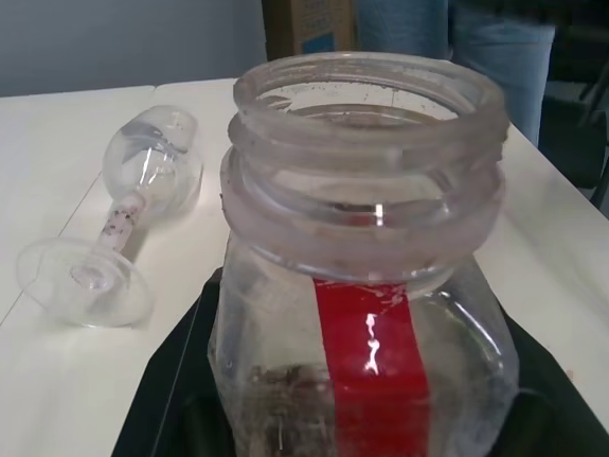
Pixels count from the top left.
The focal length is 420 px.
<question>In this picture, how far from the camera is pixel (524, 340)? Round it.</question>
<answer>0.07 metres.</answer>
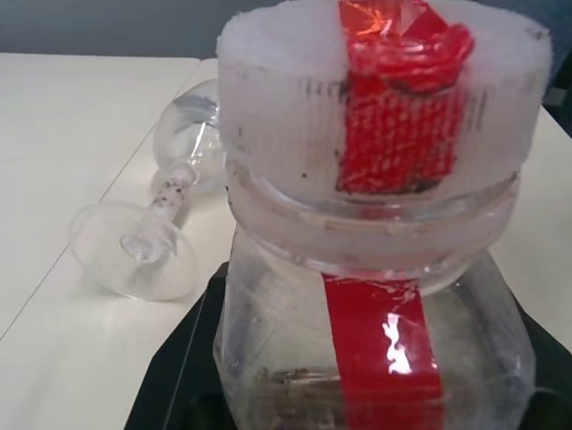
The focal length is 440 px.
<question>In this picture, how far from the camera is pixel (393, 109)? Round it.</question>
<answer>0.07 metres.</answer>
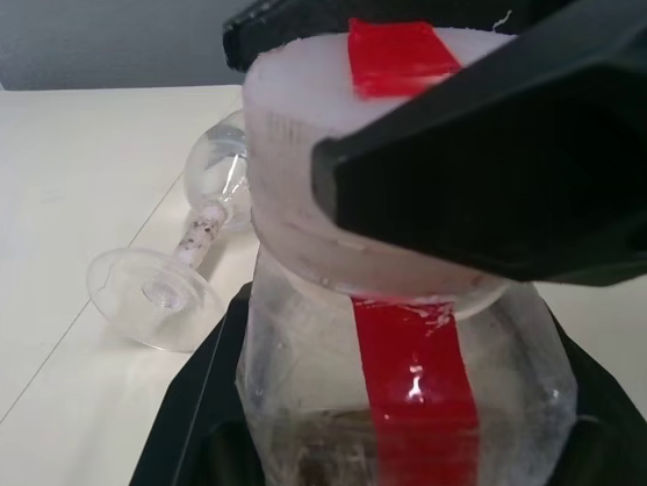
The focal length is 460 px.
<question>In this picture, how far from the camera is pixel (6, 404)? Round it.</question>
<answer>0.23 metres.</answer>
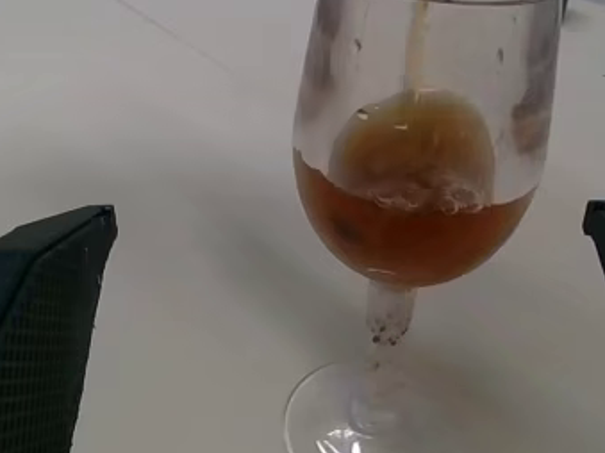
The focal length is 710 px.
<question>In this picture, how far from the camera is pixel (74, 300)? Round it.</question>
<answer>0.09 metres.</answer>
